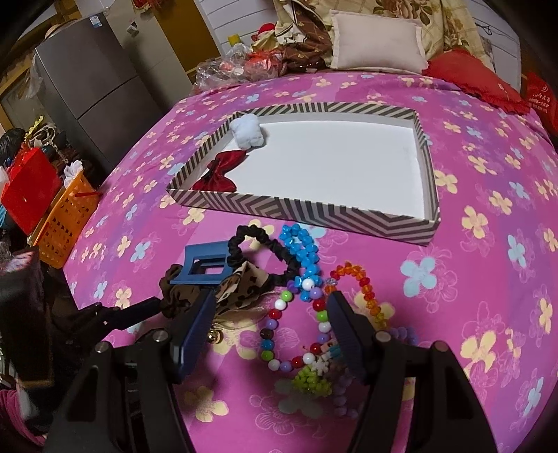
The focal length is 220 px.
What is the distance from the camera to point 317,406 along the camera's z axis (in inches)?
4.67

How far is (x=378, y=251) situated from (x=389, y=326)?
6.8 centimetres

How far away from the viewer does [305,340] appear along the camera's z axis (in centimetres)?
15.2

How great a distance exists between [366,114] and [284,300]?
0.304 metres

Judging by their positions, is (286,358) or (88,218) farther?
(88,218)

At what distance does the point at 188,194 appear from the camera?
25.8cm

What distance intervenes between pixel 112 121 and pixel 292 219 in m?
1.388

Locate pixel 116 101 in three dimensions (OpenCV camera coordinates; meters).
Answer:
(-0.951, -0.851, 0.862)

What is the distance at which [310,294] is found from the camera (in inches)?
6.19

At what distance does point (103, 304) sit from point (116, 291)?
0.039m

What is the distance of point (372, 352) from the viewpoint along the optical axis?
2.65 inches

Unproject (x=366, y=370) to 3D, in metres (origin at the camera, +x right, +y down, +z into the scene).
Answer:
(0.035, 0.048, 0.061)

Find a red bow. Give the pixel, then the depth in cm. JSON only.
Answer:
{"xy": [216, 174], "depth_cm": 29.3}

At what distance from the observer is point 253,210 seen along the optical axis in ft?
0.751

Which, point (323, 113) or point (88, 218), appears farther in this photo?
point (88, 218)

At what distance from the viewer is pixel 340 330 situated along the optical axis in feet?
0.299

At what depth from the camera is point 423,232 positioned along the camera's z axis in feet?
0.474

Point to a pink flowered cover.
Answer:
[471,181]

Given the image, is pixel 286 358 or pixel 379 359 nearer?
pixel 379 359
